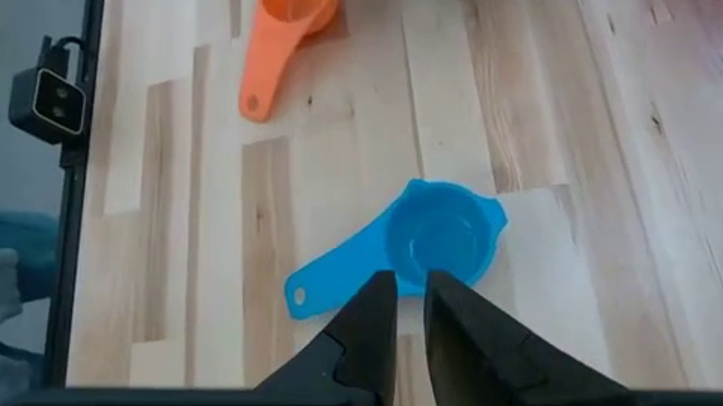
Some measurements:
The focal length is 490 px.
How far away does the point at (308, 179) sit from the point where this was shot in centimeters? ~35 cm.
Depth to the point at (380, 370), please. I need it in centimeters. ~6 cm.
Taking depth into account, what's the distance between the point at (621, 346) and the point at (183, 36) in centimeters? ~41 cm.
Give me the depth of the point at (183, 36). I need it in centimeters. ~43 cm.
How far into the scene is the point at (621, 346), counting from the camera in centimeters? ~27 cm.
